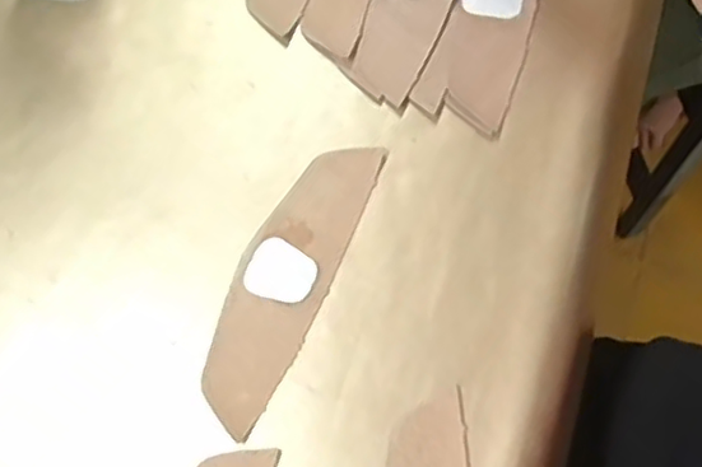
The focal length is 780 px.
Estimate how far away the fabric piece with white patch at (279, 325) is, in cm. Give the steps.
Edge pixels: (371, 148), (228, 434)
True size ≈ 18.5 cm
Size in the image = √((371 - 228)² + (434 - 148)²) = 320 px
Depth = focal length · true size / size in the image = 780 · 18.5 / 320 = 45.1 cm
